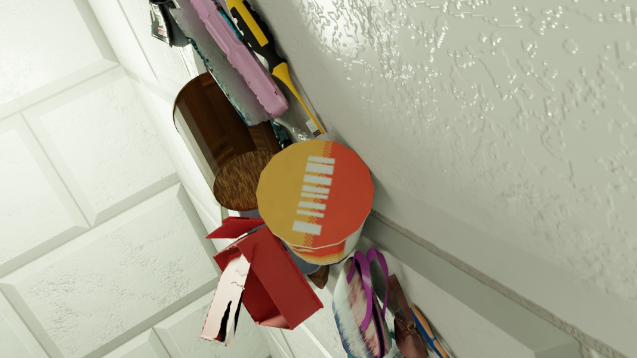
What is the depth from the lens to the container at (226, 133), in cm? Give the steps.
Edges: (187, 83), (257, 208)
True size parallel to the image plane ~ 19.4 cm
Size in pixels = sqrt((257 - 187)**2 + (208 - 83)**2) = 143 px
Focal length ~ 550 px
Distance = focal length * true size / size in pixels = 550 * 19.4 / 143 = 74.6 cm
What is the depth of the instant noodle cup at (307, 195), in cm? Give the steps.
Edges: (314, 139), (314, 264)
True size parallel to the image plane ~ 14.5 cm
Size in pixels = 264 - 139 = 125 px
Distance = focal length * true size / size in pixels = 550 * 14.5 / 125 = 63.8 cm
